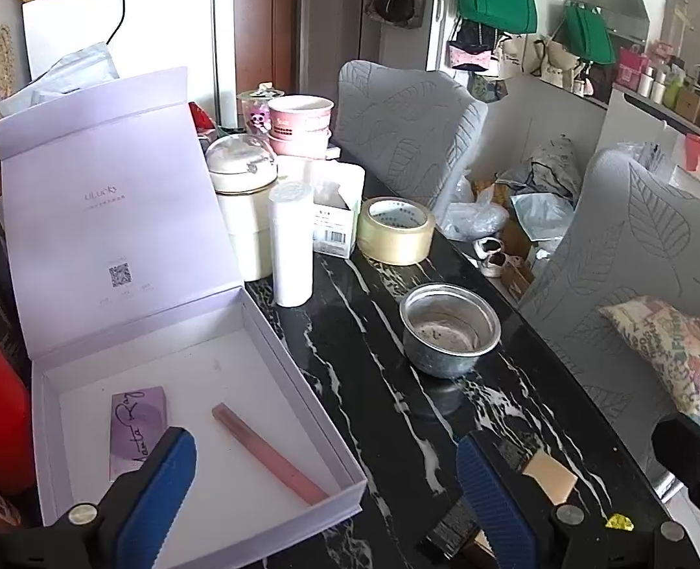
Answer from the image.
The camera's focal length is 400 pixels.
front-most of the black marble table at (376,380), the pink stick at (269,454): The pink stick.
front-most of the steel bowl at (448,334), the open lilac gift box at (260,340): The open lilac gift box.
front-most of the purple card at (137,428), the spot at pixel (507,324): The purple card at (137,428).
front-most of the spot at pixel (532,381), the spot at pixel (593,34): The spot at pixel (532,381).
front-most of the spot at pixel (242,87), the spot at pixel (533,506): The spot at pixel (533,506).
